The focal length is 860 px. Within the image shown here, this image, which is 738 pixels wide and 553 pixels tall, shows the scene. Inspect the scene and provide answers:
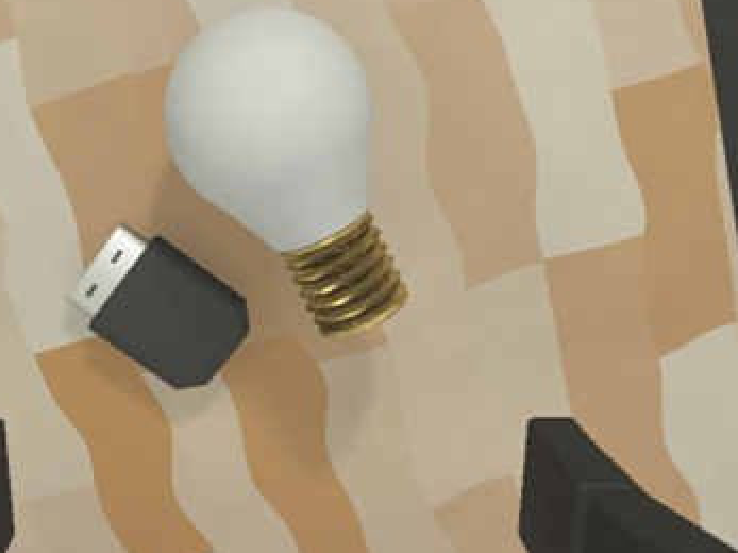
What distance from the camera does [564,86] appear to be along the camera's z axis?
240mm

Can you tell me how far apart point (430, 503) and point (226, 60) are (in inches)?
6.04

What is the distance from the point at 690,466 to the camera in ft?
0.91

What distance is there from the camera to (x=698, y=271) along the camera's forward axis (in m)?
0.26

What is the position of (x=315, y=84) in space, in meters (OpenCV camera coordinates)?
(-0.012, -0.042, 0.188)

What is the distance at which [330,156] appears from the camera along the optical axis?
194 mm

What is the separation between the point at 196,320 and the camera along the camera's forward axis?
0.23 metres

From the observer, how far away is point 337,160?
196 millimetres

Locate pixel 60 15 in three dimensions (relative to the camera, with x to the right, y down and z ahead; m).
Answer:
(-0.081, -0.069, 0.221)

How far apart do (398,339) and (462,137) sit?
60 mm

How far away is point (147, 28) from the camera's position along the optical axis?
0.735ft

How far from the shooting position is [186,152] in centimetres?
19.4
